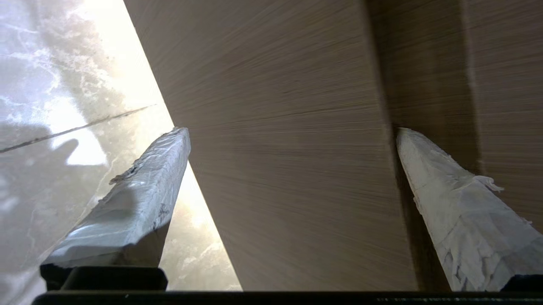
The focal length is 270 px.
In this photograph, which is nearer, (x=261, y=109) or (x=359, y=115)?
(x=359, y=115)

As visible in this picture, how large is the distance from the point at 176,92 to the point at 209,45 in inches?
3.29

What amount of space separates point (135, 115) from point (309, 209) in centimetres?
40.3

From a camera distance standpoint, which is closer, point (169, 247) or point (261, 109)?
point (261, 109)

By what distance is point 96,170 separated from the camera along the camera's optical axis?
0.436 meters

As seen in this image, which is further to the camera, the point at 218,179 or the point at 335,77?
the point at 218,179

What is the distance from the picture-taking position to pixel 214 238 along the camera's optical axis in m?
0.567

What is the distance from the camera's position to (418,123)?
11.9 centimetres

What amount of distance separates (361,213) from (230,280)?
52.1cm

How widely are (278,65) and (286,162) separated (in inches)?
2.40

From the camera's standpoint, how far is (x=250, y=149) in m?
0.204

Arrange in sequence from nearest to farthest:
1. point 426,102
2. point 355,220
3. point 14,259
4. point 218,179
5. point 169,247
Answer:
point 426,102 → point 355,220 → point 218,179 → point 14,259 → point 169,247

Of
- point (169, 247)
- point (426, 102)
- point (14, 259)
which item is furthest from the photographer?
point (169, 247)

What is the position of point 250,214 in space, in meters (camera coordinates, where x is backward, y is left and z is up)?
(-0.243, 0.020, -0.054)

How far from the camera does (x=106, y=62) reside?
0.441m

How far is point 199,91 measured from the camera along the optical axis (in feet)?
0.748

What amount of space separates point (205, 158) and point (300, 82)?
0.152 meters

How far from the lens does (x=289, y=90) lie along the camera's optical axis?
0.506 ft

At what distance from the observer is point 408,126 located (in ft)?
0.405

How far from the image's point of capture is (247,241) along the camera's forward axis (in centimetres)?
26.9

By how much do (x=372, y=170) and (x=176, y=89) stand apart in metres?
0.199

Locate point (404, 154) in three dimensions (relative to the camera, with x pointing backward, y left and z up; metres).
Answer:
(-0.114, -0.055, 0.000)

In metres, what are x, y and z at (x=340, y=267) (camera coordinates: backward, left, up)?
(-0.179, -0.044, -0.075)
